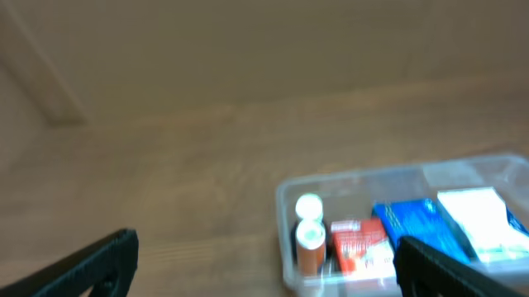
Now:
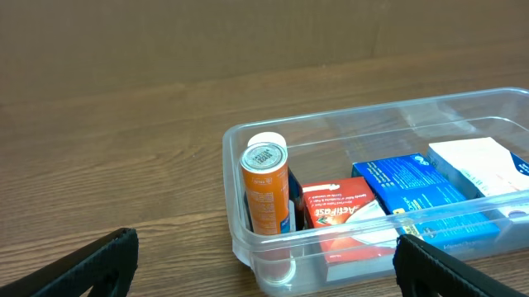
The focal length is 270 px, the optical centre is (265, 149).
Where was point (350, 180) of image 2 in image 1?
[370, 220]
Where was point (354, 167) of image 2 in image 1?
[374, 208]
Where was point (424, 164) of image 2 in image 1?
[431, 211]
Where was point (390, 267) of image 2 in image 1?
[394, 292]
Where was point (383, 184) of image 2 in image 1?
[394, 228]
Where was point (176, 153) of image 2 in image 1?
[231, 179]
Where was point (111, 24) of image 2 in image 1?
[174, 59]
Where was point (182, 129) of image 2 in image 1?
[233, 156]
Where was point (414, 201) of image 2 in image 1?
hidden
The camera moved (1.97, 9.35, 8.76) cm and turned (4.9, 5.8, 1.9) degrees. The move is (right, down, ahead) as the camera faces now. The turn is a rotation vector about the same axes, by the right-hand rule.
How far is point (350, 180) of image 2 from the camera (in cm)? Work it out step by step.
In image 1: (370, 220)
Lens distortion: small
With the camera's turn undone = (370, 220) rotated by (-4.9, -5.8, -1.9) degrees = (344, 239)
Disparity in y = 239 - 180 = 59 px
Pixels from centre = 239 - 149 = 90 px
Depth = (focal length * move down - pixels from centre * move ahead) / disparity = (270 * 9.35 - 90 * 8.76) / 59 = (2524.5 - 788.4) / 59 = 1736.1 / 59 = 29.4 cm
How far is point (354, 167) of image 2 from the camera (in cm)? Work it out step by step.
In image 1: (374, 208)
Lens distortion: small
With the camera's turn undone = (374, 208) rotated by (-4.9, -5.8, -1.9) degrees = (348, 227)
Disparity in y = 227 - 167 = 60 px
Pixels from centre = 227 - 149 = 78 px
Depth = (focal length * move down - pixels from centre * move ahead) / disparity = (270 * 9.35 - 78 * 8.76) / 60 = (2524.5 - 683.28) / 60 = 1841.22 / 60 = 30.7 cm
